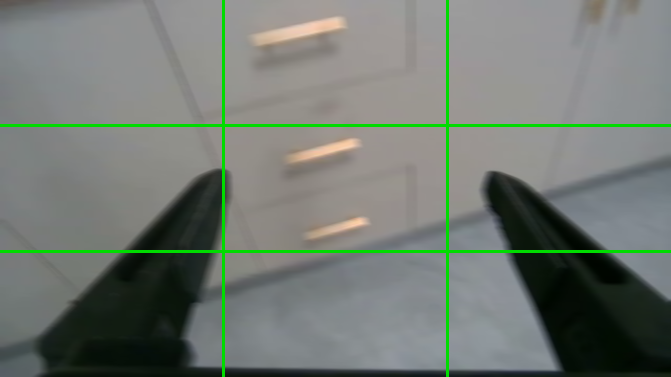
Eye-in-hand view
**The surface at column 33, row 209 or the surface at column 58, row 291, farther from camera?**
The surface at column 58, row 291.

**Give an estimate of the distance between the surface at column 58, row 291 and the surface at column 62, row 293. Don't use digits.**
Ten millimetres.

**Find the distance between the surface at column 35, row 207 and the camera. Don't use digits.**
Five hundred eighty-seven millimetres.

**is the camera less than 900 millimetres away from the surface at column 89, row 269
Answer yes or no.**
Yes.

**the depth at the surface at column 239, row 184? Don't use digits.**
Seven hundred millimetres.

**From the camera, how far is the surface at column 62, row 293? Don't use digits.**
Seven hundred thirty-three millimetres.

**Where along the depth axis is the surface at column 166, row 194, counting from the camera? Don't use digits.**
Six hundred thirty-four millimetres.

